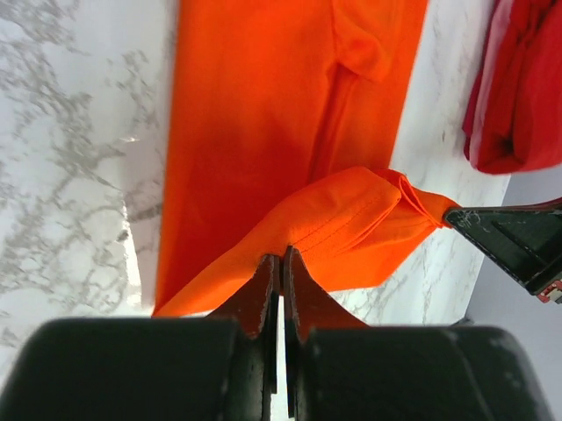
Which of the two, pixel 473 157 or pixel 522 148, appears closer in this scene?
pixel 522 148

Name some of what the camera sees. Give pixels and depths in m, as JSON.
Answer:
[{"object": "orange t-shirt", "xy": [263, 114], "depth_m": 0.239}, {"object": "table", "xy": [70, 132], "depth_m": 0.180}, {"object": "red t-shirt", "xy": [527, 96], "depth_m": 0.378}]

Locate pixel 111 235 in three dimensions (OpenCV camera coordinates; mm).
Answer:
(-107, 15, 210)

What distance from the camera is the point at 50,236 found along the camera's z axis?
0.621ft

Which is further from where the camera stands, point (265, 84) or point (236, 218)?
point (236, 218)

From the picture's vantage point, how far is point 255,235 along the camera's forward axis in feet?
0.537

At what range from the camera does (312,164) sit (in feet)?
0.924

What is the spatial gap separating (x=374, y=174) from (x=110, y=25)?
0.162 meters

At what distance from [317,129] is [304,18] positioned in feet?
0.256

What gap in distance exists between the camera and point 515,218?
0.904 ft

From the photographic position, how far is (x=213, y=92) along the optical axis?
0.213 meters

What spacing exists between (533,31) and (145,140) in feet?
1.323

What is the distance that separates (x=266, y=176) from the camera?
26.0cm

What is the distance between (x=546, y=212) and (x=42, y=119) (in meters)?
0.344

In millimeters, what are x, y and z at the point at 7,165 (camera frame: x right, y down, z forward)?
(-137, -23, 168)

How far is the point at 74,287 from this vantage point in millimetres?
206

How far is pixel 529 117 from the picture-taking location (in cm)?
38.6

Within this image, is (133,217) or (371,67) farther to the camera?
(371,67)
